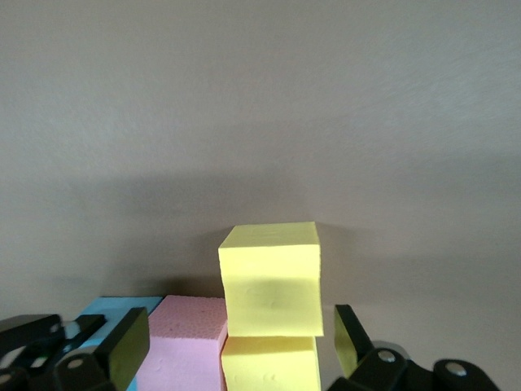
Should I advise someone starting from the yellow block at pixel (270, 261) to search to the right in the image for the pink block at pixel (189, 330)? Answer: No
Viewing this photo on a small screen that starts at the top and scrolls down, which of the yellow block at pixel (270, 261) or the pink block at pixel (189, 330) comes into view first? Answer: The yellow block
Starting from the middle of the photo, should the arm slide right or left to avoid the blue block at pixel (115, 309)? Answer: Right
If this photo were flipped top-to-bottom, would the blue block at pixel (115, 309) appear to the right or left of the yellow block at pixel (270, 261)? Answer: Left
